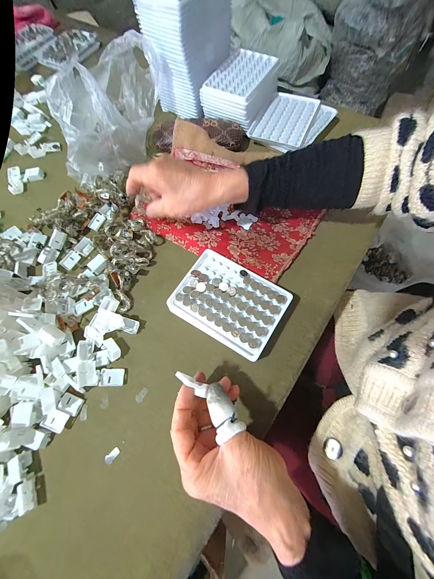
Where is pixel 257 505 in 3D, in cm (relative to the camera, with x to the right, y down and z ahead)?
(3.2, 16.6, 17.9)

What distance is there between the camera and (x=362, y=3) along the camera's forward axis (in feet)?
3.335

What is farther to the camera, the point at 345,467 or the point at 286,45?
the point at 286,45

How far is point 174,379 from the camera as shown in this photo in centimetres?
28.8

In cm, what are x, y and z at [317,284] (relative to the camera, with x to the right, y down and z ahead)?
(14.0, -0.6, 32.4)

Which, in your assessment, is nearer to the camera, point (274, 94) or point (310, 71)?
point (274, 94)

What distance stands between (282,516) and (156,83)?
60.5 centimetres

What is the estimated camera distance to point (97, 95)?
303 mm

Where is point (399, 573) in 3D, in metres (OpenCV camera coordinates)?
(0.185, 0.287, 0.235)

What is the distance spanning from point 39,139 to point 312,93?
1.549 meters

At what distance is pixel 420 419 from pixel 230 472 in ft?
0.477

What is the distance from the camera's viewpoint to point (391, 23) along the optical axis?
1005mm

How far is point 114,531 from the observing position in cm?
23.6

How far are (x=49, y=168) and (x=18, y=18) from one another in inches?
20.38

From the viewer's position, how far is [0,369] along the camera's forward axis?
271mm

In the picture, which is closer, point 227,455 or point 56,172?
point 227,455

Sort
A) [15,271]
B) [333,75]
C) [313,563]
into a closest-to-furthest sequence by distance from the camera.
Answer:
[313,563] → [15,271] → [333,75]

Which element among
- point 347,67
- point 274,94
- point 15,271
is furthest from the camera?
point 347,67

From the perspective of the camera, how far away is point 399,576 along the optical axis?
0.234 meters

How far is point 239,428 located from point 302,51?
5.735 ft

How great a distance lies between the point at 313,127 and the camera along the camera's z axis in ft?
1.358

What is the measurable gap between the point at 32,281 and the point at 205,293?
0.845 feet

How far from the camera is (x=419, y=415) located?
16.5cm
